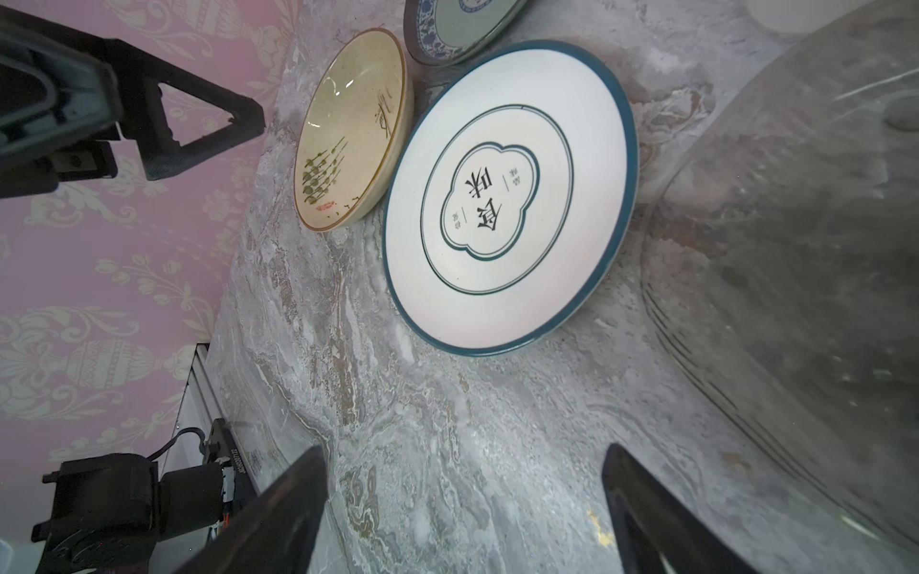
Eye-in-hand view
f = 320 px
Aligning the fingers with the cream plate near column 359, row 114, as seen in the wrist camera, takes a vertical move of 8.0 cm up.
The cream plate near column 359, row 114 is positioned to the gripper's left.
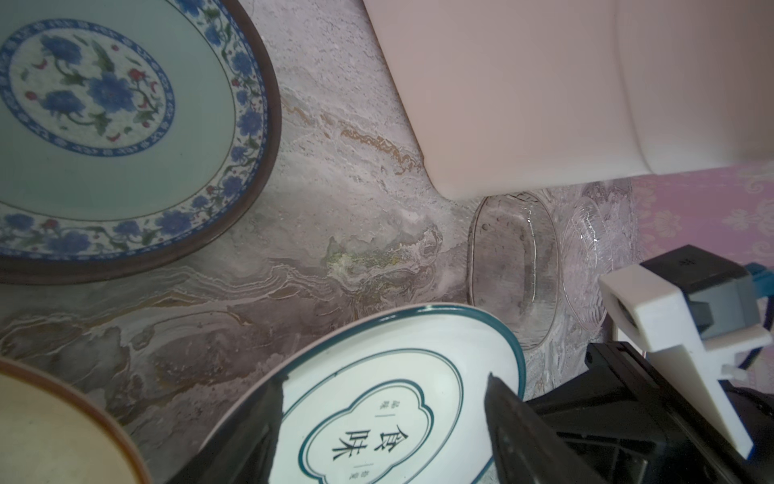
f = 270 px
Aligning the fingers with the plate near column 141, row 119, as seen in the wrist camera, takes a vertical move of 7.7 cm up.
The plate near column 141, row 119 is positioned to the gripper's left.
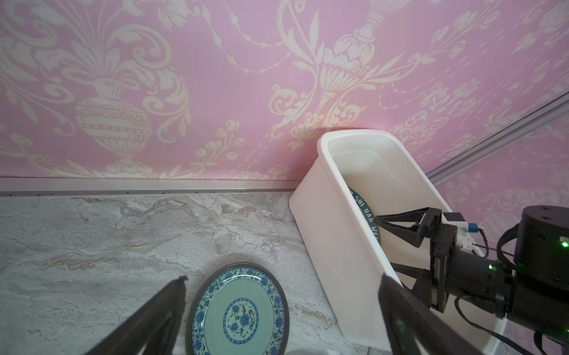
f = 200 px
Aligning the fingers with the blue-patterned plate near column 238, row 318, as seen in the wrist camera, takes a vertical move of 23.1 cm down.
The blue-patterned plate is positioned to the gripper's left.
